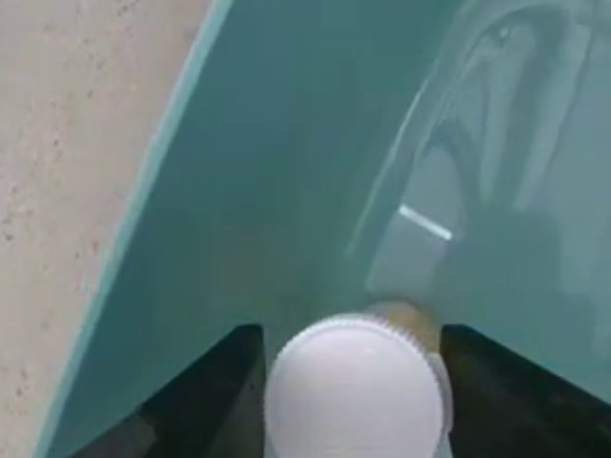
- farther from viewpoint pixel (386, 88) vs pixel (193, 354): pixel (386, 88)
- farther from viewpoint pixel (258, 396) vs pixel (469, 34): pixel (469, 34)
- farther from viewpoint pixel (178, 335) vs pixel (499, 218): pixel (499, 218)
- viewer distance to pixel (360, 352) (meters): 0.09
